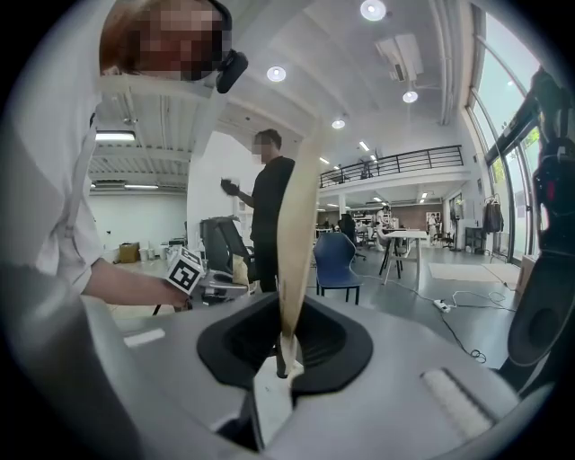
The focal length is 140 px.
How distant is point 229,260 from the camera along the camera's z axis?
4.763 feet

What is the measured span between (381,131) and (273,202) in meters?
6.675

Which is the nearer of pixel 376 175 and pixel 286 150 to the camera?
pixel 376 175

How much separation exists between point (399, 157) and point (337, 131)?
3.297 meters

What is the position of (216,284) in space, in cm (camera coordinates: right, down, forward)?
(-17.6, 13.7, 28.0)

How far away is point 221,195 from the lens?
3.144 metres

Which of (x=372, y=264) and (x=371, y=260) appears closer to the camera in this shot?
(x=372, y=264)

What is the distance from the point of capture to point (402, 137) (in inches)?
153.53

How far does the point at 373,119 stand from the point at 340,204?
4.320m

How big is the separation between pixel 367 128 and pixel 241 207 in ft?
21.388

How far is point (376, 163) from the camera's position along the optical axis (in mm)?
5048

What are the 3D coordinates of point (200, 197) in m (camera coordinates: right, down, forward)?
(-1.891, -0.607, 2.509)

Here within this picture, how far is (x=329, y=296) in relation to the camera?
162.6 cm

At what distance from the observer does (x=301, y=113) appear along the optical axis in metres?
5.082

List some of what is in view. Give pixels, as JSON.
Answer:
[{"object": "tan paper strip", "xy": [296, 243]}]

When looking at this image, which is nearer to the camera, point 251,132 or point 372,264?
point 372,264

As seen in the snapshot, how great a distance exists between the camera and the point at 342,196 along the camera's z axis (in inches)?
240.71

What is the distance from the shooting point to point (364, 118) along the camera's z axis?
4.851 meters
